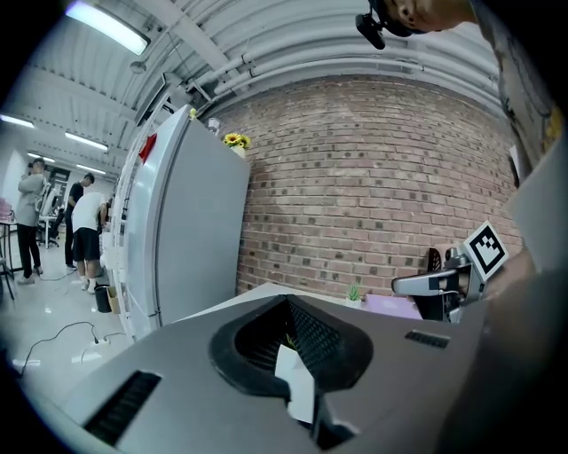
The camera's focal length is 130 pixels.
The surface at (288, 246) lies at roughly 79.4 centimeters from the camera.
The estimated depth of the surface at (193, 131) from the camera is 45.1 centimeters.
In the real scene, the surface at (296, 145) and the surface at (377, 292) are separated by 103.5 centimeters, point to point.
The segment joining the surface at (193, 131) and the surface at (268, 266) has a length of 83.4 centimeters.
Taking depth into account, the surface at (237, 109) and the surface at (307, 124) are 98.0 centimeters apart.
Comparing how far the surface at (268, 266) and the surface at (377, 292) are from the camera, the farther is the surface at (268, 266).
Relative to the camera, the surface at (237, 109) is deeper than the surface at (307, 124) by 35.3 centimeters.
